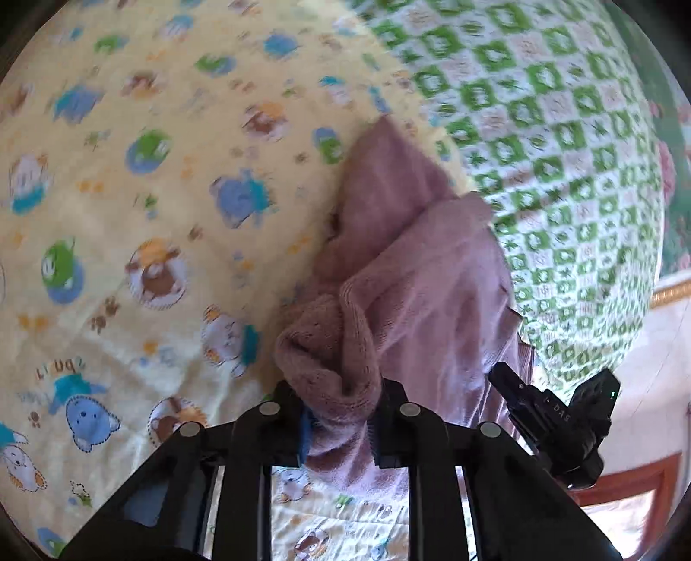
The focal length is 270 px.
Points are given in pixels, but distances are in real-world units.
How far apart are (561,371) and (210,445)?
75.8 centimetres

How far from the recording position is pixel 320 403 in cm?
8.5

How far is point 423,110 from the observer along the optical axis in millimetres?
286

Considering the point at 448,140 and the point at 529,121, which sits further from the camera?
the point at 448,140

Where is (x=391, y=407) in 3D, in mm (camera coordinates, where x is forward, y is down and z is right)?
(83, 40, 17)

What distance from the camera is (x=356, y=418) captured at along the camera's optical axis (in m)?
0.083

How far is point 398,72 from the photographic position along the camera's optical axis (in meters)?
0.265

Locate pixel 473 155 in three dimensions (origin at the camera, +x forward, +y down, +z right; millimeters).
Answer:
(290, -180, 177)

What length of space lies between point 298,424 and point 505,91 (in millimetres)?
372

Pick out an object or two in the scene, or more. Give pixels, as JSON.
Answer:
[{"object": "small mauve knitted garment", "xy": [415, 268]}, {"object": "yellow cartoon-print sheet", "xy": [130, 207]}]

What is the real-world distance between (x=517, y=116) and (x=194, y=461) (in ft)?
1.302

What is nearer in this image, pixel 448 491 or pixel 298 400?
pixel 448 491

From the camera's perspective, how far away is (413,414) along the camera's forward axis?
0.075m

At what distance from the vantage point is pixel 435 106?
275 millimetres

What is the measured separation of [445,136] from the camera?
0.295 m

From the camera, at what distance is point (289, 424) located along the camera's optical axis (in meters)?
0.077

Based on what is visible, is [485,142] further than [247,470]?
Yes
